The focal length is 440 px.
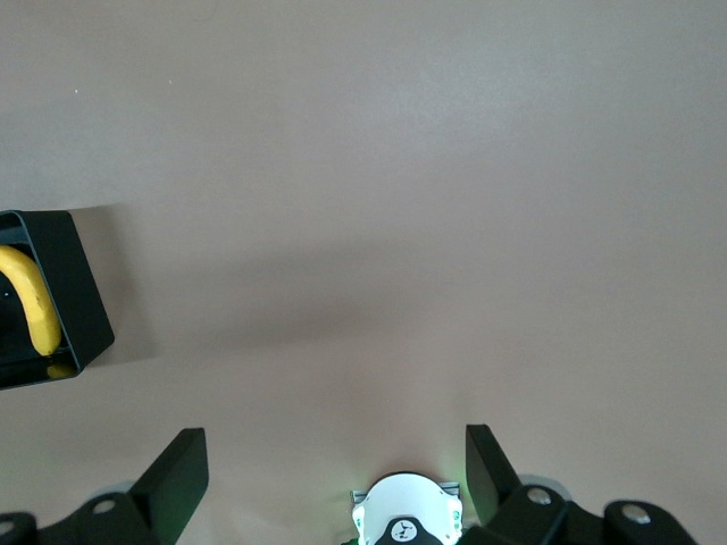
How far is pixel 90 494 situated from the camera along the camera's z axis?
0.789 m

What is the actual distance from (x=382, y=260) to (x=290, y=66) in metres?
0.297

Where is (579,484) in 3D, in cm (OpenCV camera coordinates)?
(35.6, 35.1, 72.7)

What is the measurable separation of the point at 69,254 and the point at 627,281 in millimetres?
815

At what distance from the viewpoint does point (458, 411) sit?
0.708 meters

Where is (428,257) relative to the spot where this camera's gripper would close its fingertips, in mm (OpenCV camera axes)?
(103, -85, 485)

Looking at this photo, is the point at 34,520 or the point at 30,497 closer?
the point at 34,520

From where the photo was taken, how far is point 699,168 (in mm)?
595

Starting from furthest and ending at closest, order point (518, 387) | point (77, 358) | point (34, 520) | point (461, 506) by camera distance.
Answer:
point (461, 506), point (518, 387), point (77, 358), point (34, 520)

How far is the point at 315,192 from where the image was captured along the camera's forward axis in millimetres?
634

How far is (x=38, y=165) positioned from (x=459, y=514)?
86.3 cm

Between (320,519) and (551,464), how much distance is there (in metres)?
0.409

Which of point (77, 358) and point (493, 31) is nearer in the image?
point (493, 31)

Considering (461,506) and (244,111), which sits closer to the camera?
(244,111)

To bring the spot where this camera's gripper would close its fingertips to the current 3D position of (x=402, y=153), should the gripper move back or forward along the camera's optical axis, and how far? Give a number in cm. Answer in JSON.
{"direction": "forward", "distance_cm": 45.0}

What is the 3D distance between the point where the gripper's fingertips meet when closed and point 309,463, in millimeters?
647

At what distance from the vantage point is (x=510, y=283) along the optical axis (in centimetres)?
65.1

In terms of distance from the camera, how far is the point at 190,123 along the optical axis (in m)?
0.619

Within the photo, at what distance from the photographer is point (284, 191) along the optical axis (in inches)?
25.05

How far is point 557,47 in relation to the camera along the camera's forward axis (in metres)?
0.569

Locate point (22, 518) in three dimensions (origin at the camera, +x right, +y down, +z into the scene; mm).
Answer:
(-77, 55, 98)

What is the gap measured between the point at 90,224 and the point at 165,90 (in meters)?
0.235

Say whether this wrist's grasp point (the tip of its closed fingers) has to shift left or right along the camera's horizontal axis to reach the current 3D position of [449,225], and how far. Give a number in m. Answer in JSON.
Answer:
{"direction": "right", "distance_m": 0.130}

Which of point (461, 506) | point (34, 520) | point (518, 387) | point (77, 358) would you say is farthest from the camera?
point (461, 506)

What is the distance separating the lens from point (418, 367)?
69.2 cm

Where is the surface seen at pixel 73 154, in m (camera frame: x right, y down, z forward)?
(-0.430, -0.175, 0.639)

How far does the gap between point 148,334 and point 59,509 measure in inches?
16.07
